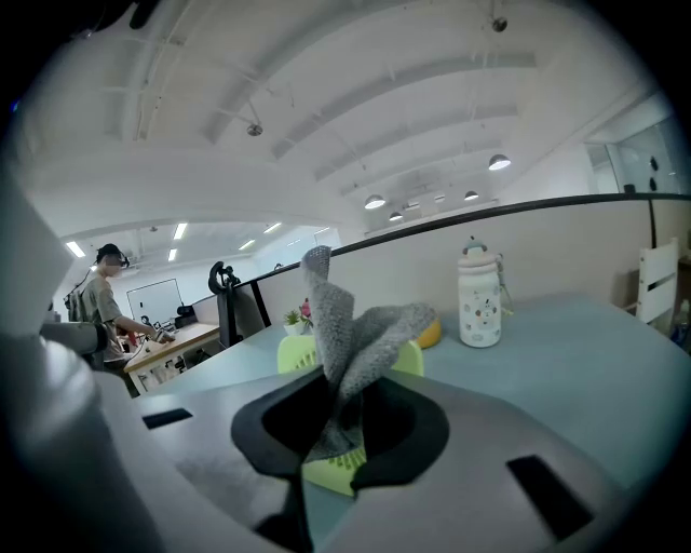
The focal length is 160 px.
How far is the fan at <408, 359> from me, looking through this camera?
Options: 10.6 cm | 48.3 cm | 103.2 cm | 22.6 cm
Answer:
10.6 cm
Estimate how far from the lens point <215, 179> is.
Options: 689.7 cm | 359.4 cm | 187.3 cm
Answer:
187.3 cm
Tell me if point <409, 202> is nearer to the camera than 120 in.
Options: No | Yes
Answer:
No
